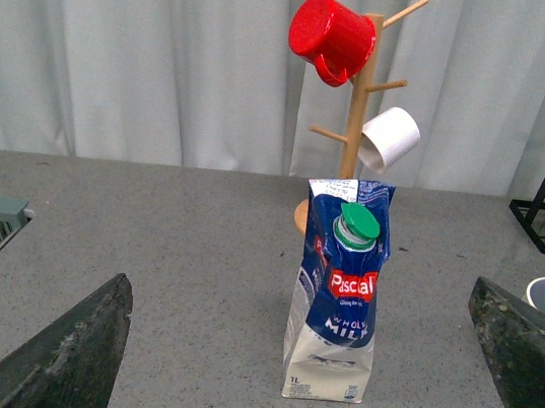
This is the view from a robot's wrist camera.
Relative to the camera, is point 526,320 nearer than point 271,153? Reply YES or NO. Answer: YES
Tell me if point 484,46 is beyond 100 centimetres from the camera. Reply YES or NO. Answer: NO
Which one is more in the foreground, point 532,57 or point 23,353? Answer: It's point 23,353.
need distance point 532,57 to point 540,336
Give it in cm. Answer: Estimated: 66.0 centimetres.
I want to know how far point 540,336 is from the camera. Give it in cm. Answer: Somewhere near 7.8 centimetres.
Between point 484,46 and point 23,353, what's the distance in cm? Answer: Roughly 69.0 centimetres in a straight line.
